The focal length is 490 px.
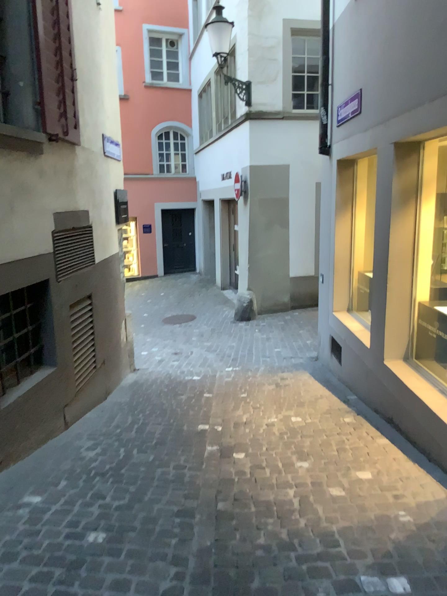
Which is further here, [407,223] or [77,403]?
[77,403]

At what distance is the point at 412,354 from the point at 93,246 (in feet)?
9.64

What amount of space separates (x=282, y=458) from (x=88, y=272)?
7.76 feet

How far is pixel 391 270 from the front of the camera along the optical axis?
4.03 m

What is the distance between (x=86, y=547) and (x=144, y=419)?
193cm

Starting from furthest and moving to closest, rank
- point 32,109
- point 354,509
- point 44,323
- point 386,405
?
1. point 386,405
2. point 44,323
3. point 32,109
4. point 354,509

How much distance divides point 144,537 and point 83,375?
2.26 meters

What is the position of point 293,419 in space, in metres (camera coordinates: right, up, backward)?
(0.59, -1.07, -4.13)

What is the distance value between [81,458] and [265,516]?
1341 mm

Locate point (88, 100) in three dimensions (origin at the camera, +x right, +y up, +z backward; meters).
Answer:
(-1.19, 1.70, -4.39)

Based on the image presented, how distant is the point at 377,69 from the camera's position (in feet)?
13.2

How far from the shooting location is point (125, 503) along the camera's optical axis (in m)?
2.67

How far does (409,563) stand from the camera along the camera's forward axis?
6.91ft

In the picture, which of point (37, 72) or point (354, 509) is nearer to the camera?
point (354, 509)

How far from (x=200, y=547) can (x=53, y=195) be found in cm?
261

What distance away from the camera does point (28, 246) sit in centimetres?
331

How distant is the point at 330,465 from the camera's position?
3158 mm

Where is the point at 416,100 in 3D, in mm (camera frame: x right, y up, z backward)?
(1275, 1256, -3246)

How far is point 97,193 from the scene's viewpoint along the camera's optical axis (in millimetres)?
4684

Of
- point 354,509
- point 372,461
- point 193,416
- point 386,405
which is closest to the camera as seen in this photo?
point 354,509

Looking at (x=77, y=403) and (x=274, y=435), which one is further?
(x=77, y=403)

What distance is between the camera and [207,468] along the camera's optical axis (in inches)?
125

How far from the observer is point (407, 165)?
12.5 ft
